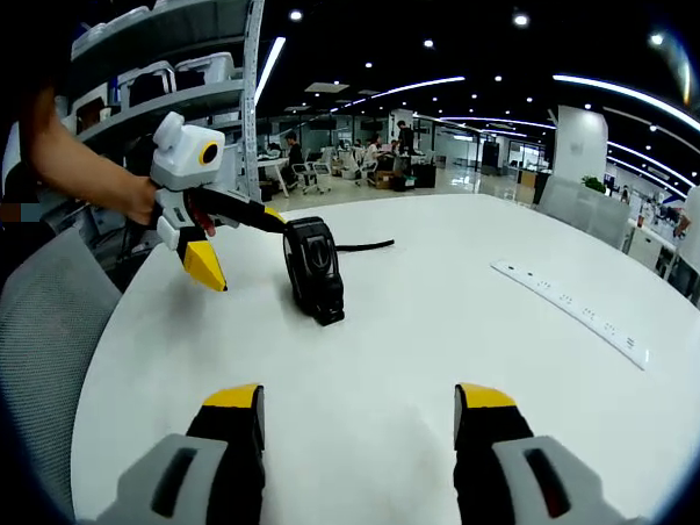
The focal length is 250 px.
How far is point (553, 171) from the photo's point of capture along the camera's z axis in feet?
12.12

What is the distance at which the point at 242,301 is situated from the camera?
26.9 centimetres

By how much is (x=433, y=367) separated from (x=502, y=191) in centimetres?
564.6

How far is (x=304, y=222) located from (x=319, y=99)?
21.323 ft

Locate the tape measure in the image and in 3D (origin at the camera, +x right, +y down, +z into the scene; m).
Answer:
(314, 267), at (-0.034, 0.005, 0.228)

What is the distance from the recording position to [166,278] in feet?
1.06

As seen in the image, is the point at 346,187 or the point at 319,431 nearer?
the point at 319,431

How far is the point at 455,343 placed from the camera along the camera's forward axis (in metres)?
0.20

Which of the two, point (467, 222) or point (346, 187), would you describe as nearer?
point (467, 222)

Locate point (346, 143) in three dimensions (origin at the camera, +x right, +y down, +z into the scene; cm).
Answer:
(-11.5, -304.5, 577.3)

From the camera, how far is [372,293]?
0.28 metres

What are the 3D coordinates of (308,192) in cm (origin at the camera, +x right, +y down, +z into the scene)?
(-81.3, -135.8, 457.6)

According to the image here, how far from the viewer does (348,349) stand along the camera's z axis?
0.674ft

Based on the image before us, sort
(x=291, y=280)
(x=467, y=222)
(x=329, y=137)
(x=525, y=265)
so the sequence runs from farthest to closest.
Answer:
(x=329, y=137) > (x=467, y=222) > (x=525, y=265) > (x=291, y=280)

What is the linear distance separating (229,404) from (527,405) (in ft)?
0.66

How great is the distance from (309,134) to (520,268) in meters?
6.29

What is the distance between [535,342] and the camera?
188 mm

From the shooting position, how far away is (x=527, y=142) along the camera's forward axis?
178.58 inches
